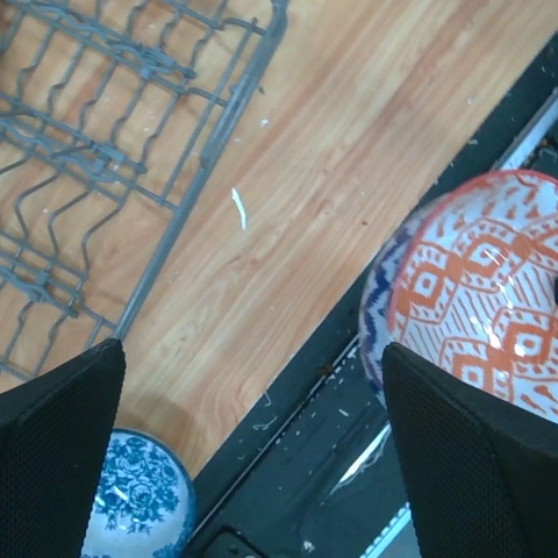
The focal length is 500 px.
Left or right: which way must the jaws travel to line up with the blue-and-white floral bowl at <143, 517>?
Left
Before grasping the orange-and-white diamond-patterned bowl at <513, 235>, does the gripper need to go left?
No
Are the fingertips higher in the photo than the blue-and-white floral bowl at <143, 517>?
Yes
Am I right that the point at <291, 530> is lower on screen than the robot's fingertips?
Yes
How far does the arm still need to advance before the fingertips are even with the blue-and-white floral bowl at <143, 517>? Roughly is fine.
34 millimetres
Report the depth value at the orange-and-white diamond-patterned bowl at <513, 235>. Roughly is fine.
207 millimetres
